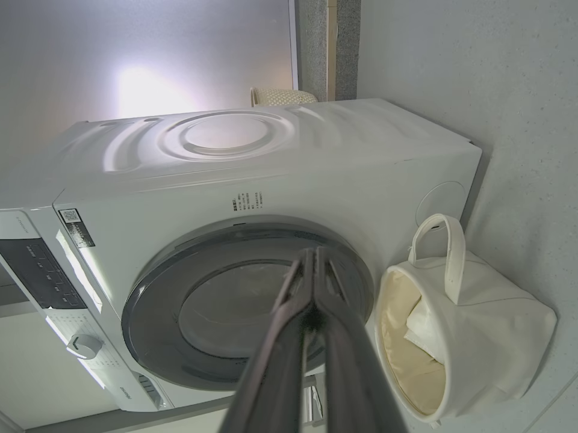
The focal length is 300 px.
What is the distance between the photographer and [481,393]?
470mm

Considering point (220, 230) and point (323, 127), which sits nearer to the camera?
point (220, 230)

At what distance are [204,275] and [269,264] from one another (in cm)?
11.2

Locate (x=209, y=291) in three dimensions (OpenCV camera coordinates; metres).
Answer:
(-0.151, 0.144, 0.581)

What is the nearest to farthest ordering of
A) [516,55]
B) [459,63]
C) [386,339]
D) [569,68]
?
[569,68], [516,55], [459,63], [386,339]

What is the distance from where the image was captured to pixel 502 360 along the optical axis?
0.450 m

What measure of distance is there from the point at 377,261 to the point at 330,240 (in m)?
0.170

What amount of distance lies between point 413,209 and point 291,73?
989 millimetres

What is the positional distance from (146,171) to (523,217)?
2.098 ft

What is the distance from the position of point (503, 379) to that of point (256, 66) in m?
1.301

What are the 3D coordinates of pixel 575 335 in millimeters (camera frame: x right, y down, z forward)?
(446, 186, 414)

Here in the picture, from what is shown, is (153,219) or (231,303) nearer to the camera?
(153,219)

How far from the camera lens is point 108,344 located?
23.55 inches

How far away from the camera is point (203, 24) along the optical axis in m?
1.143

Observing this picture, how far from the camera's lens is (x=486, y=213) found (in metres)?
0.572

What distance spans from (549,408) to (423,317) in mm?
261

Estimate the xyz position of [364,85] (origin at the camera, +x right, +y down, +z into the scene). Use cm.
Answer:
(26.8, -46.6, 104.1)

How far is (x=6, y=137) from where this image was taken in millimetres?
1151

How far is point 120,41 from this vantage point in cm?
110.3

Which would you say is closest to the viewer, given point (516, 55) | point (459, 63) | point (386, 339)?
point (516, 55)

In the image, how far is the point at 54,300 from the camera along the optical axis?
20.61 inches

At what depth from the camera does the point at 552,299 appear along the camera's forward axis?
450 mm
